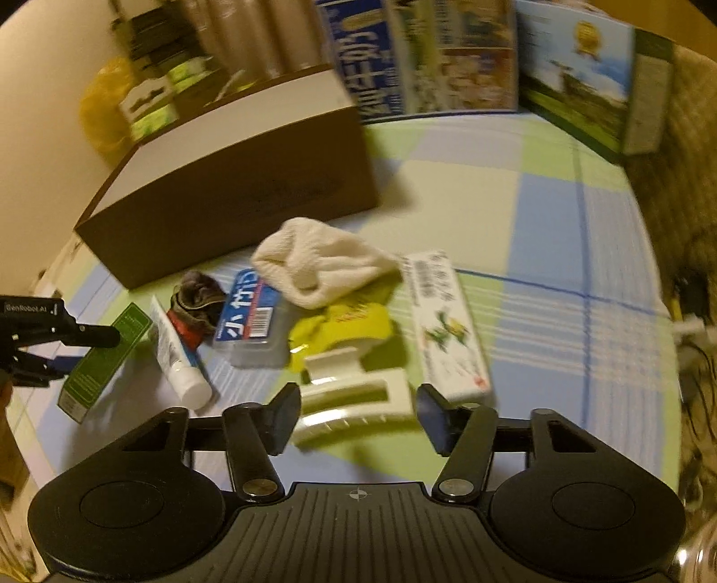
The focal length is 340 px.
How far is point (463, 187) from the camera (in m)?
0.34
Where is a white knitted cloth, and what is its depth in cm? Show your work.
Location: (314, 262)
Endpoints: (299, 305), (343, 230)
Size in the image = sqrt((343 - 299)**2 + (305 - 230)**2) = 87 px
True size ~ 6.5 cm
Distance from the camera = focal length * true size / size in the image = 340 * 6.5 / 87 = 25.4 cm
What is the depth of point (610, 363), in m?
0.19
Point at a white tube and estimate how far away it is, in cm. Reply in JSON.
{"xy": [178, 363], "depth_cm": 23.8}
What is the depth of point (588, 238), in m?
0.27
